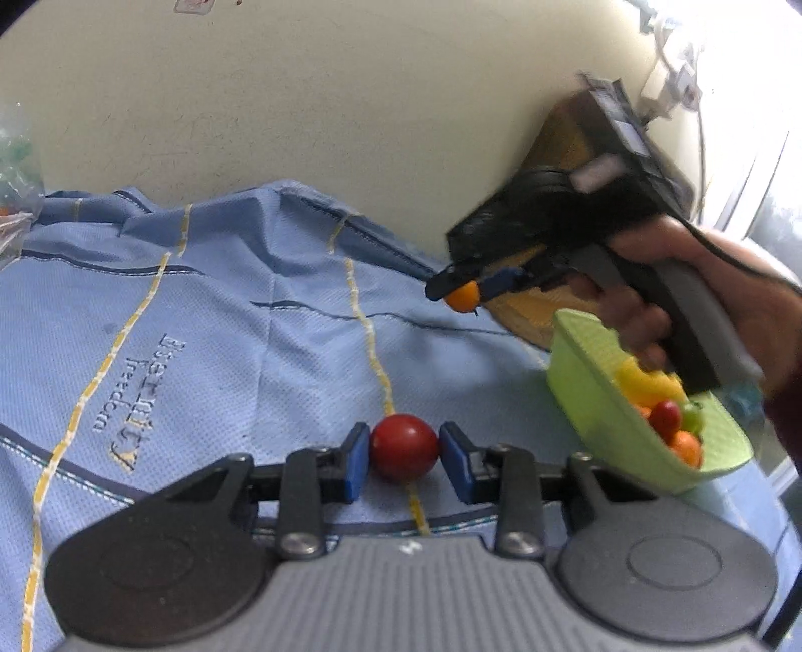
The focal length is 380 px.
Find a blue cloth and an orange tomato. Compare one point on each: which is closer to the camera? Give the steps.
Blue cloth: pixel (201, 326), depth ≈ 18.9 cm
Orange tomato: pixel (464, 296), depth ≈ 24.1 cm
Depths: 18.9 < 24.1
Answer: blue cloth
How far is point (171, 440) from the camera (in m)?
0.129
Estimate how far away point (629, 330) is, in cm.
16.9
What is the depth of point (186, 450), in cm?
12.9
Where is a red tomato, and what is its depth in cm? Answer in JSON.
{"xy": [404, 448], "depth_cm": 14.3}
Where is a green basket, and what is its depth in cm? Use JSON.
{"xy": [592, 381], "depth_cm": 21.7}
